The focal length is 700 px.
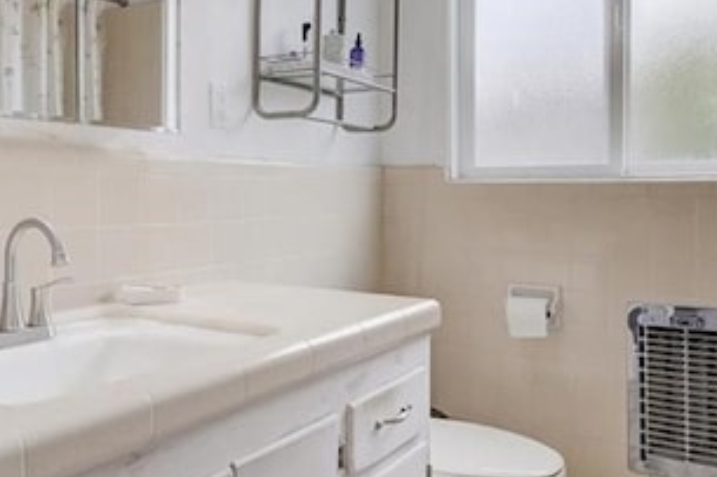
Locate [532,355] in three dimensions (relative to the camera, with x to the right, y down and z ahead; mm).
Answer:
(550, 371, 2293)

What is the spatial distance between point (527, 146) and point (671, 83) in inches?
18.6

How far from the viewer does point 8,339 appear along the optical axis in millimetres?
1156

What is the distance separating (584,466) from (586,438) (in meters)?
0.09

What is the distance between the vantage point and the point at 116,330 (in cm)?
133

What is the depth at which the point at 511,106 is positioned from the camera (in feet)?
7.90

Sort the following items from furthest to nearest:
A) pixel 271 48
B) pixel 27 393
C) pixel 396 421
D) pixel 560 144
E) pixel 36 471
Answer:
1. pixel 560 144
2. pixel 271 48
3. pixel 396 421
4. pixel 27 393
5. pixel 36 471

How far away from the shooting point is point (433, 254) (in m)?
2.45

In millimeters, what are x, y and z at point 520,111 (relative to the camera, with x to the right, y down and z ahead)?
(548, -438, 2392)

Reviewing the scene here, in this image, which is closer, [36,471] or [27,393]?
[36,471]

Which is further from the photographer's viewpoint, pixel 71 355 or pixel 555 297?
pixel 555 297

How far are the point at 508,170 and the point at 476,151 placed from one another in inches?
5.4

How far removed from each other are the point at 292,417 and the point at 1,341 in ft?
1.66

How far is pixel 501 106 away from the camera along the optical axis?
7.96 feet

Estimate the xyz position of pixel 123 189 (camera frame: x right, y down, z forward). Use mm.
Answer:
(-514, -109, 1484)

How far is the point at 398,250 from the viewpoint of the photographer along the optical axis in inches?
98.9

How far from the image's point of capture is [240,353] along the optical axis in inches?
39.9

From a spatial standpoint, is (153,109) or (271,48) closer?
(153,109)

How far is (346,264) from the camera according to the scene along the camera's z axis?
2319 millimetres

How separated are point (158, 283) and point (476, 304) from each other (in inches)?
46.2

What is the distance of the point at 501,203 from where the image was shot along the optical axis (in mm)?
2317

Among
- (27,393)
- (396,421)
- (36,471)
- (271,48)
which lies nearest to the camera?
(36,471)

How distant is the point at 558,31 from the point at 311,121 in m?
0.90
